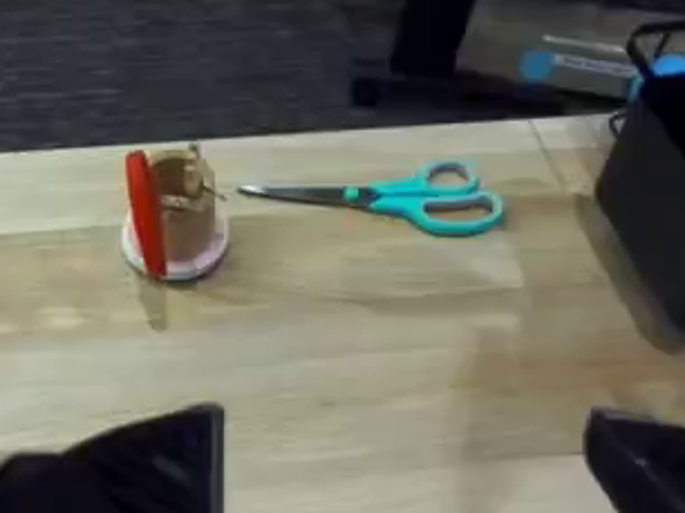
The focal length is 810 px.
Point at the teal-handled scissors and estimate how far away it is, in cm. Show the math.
Position in the image: (408, 198)
Edges: (283, 199), (500, 199)
Span in the image = 500 - 283 = 217 px
Physical span: about 17.2 cm
Depth = focal length * physical span / span in the image = 810 * 17.2 / 217 = 64.2 cm
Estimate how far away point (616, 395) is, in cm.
56.6
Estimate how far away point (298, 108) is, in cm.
198.2
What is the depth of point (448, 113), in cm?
197.5
